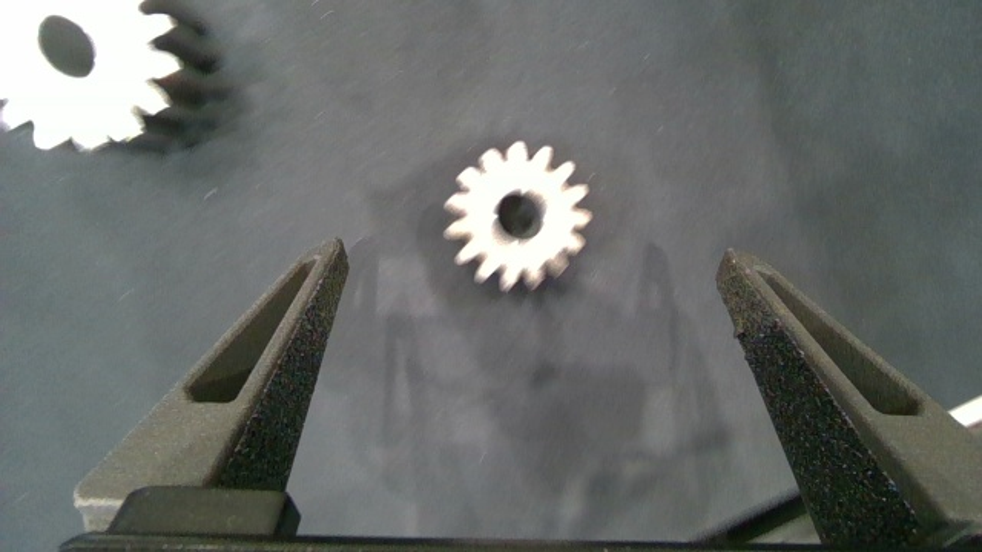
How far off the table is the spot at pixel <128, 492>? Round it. 4 inches
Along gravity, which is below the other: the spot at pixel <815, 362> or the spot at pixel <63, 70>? the spot at pixel <63, 70>
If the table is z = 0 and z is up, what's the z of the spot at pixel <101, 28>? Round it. 1 inch
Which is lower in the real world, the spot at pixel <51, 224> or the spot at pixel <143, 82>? the spot at pixel <51, 224>
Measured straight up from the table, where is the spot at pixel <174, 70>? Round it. 1 inch
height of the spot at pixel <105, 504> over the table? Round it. 4 inches
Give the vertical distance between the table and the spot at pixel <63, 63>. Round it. 1 inch
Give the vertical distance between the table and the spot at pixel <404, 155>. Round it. 0 inches
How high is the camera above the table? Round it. 7 inches
